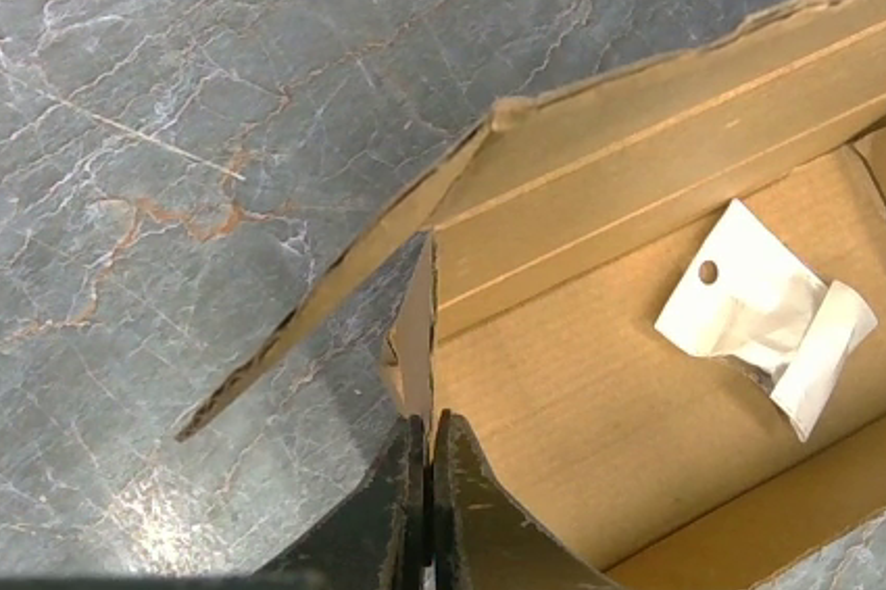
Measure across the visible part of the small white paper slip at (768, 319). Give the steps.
True size ≈ 5.7 cm
Edges: (693, 262), (839, 373)
Size in pixels = √((839 - 693)² + (373 - 262)²) = 183 px
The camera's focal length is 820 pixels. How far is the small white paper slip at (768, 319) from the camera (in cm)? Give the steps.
Distance from the camera = focal length · true size / size in pixels = 820 · 5.7 / 183 = 25.5 cm
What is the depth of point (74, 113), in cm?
23.4
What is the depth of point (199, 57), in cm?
24.0
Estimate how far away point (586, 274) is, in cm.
25.2
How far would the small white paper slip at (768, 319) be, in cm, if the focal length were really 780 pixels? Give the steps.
Distance from the camera = focal length · true size / size in pixels = 780 · 5.7 / 183 = 24.3 cm
